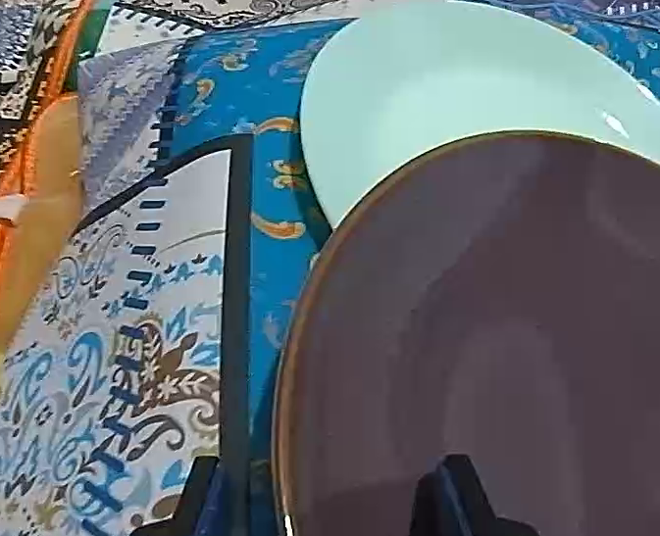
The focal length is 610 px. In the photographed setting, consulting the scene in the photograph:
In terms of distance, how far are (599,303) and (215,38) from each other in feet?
0.666

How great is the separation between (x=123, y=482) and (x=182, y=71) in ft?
0.560

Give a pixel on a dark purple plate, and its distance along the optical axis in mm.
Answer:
(569, 395), 139 mm

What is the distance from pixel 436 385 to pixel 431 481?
22mm

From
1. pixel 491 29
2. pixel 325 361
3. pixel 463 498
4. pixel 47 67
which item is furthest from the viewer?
pixel 47 67

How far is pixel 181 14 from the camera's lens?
0.384 meters

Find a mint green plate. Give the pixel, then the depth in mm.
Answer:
(471,91), 231 mm

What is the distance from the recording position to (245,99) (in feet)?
0.697

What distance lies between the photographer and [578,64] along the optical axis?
9.77 inches

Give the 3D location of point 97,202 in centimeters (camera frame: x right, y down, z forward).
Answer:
(-9.1, -2.7, 22.5)

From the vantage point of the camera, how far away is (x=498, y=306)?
0.143 meters

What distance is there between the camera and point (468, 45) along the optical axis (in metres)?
0.238

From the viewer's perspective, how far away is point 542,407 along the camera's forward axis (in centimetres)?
13.6

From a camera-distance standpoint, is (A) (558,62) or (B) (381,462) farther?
(A) (558,62)

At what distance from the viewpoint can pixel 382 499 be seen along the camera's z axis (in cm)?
11.1

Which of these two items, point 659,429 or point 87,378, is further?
point 87,378

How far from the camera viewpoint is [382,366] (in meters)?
0.125

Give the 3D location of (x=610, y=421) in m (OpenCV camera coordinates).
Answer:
(0.072, 0.038, 0.139)

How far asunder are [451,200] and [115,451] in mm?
107
